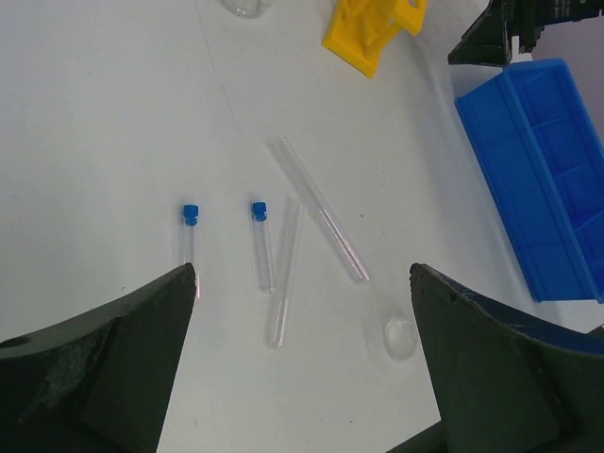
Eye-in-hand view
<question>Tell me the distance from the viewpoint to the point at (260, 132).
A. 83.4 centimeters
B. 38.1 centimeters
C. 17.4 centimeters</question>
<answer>B</answer>
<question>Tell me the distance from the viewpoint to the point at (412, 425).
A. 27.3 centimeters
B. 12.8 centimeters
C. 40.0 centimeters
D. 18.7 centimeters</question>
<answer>C</answer>
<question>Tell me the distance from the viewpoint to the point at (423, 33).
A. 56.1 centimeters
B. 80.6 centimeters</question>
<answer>A</answer>
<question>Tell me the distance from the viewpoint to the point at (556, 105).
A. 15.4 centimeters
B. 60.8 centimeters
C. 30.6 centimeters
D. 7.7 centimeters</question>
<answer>B</answer>
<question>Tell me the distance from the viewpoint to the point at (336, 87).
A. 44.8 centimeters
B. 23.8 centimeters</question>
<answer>A</answer>
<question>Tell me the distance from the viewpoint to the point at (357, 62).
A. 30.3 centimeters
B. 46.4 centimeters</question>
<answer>B</answer>
